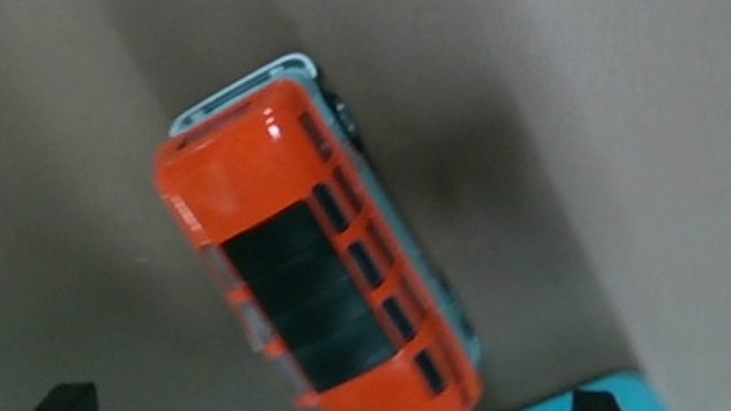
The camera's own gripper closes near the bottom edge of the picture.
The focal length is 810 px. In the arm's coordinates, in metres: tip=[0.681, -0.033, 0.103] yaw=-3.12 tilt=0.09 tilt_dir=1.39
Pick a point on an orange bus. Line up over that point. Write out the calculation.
Orange bus: at (329, 281)
Where the gripper would land: (356, 303)
Offset right in the image ≈ -0.007 m
Offset up in the image ≈ 0.006 m
Image right, in the arm's axes = (cos(yaw), sin(yaw)) = (cos(-3.12), sin(-3.12)) = (-1.000, -0.022)
Image up, in the arm's axes = (-sin(yaw), cos(yaw)) = (0.022, -1.000)
Move = offset right · image right + offset up · image up = -0.007 · (-1.000, -0.022) + 0.006 · (0.022, -1.000) = (0.007, -0.006) m
Target = tip + move = (0.681, -0.033) + (0.007, -0.006) = (0.688, -0.039) m
Distance to move = √(0.007² + (-0.006)²) = 0.009 m
Lined up before moving (within 0.02 m)? 0.009 < 0.02, so yes
